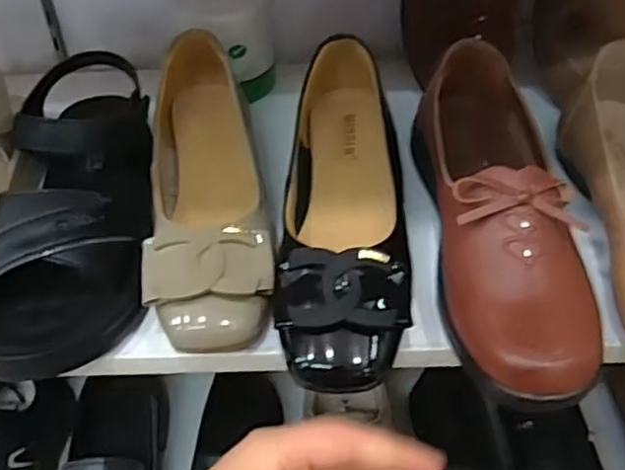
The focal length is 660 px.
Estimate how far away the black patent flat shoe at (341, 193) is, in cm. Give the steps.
Opposite edges: (343, 33), (341, 394)
Physical size parallel to the image plane ≈ 22.1 cm
Apparent size = √((343 − 341)² + (394 − 33)²) = 361 px
Distance = focal length × physical size ÷ apparent size = 660 × 22.1 ÷ 361 = 40.4 cm
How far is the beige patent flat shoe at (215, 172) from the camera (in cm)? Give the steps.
Opposite edges: (209, 31), (207, 352)
Physical size parallel to the image plane ≈ 20.4 cm
Apparent size = √((209 − 207)² + (352 − 31)²) = 321 px
Distance = focal length × physical size ÷ apparent size = 660 × 20.4 ÷ 321 = 41.9 cm
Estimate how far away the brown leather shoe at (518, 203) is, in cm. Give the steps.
Opposite edges: (462, 39), (537, 409)
Physical size parallel to the image plane ≈ 21.8 cm
Apparent size = √((537 − 462)² + (409 − 39)²) = 378 px
Distance = focal length × physical size ÷ apparent size = 660 × 21.8 ÷ 378 = 38.1 cm
